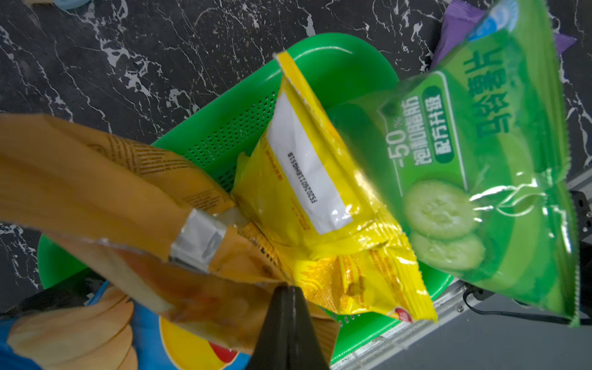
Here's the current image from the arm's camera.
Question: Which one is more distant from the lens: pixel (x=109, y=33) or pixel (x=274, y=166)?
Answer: pixel (x=109, y=33)

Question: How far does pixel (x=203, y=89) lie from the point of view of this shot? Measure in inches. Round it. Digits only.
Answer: 10

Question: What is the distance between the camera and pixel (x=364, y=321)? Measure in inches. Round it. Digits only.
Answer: 9

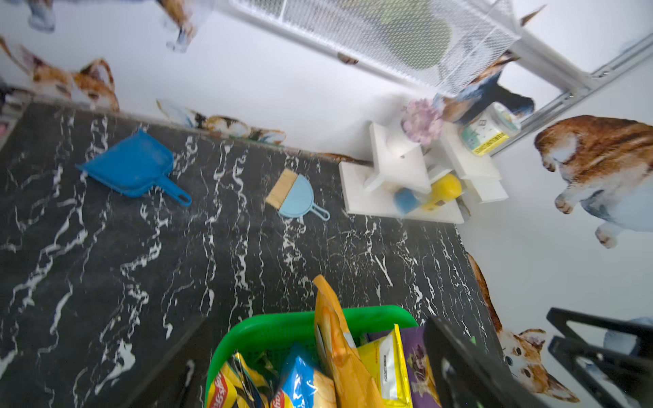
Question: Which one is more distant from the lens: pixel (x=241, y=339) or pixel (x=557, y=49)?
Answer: pixel (x=557, y=49)

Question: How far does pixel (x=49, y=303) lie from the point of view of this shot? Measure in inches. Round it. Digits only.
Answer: 13

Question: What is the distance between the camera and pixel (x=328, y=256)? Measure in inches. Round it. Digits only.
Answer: 21

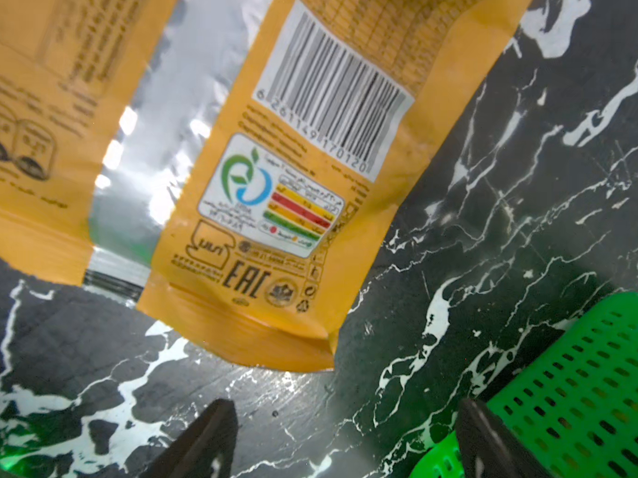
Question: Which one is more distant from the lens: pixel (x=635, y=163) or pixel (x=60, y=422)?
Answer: pixel (x=635, y=163)

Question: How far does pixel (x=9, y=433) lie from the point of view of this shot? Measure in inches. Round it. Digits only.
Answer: 5

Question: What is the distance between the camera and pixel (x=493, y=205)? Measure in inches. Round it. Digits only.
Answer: 6

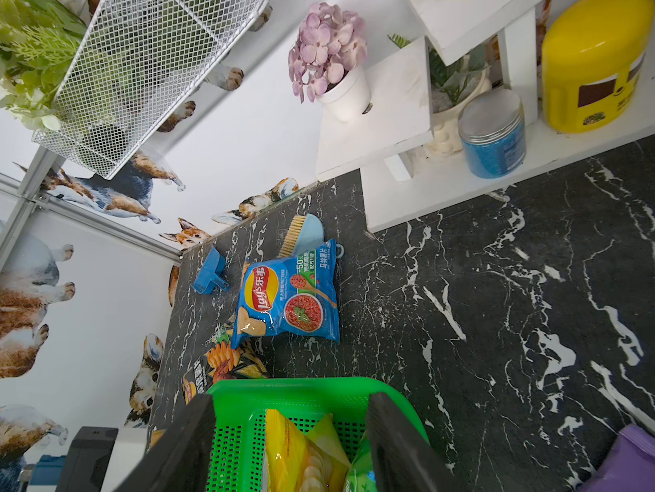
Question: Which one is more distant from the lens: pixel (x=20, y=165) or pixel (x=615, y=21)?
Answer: pixel (x=20, y=165)

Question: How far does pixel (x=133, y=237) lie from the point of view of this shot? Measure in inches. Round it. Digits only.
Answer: 32

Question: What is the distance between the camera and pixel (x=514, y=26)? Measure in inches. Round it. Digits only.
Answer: 12

